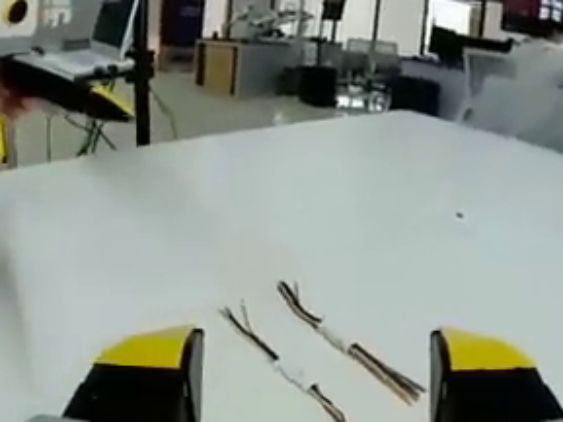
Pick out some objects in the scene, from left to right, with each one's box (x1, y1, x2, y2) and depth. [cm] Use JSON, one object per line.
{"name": "wire bundle", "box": [277, 280, 425, 404], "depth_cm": 24.6}
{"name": "white office chair", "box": [341, 39, 370, 84], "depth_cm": 596.3}
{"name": "white office chair", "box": [370, 39, 401, 76], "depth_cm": 585.5}
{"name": "gray mesh chair", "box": [462, 76, 557, 144], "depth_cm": 109.5}

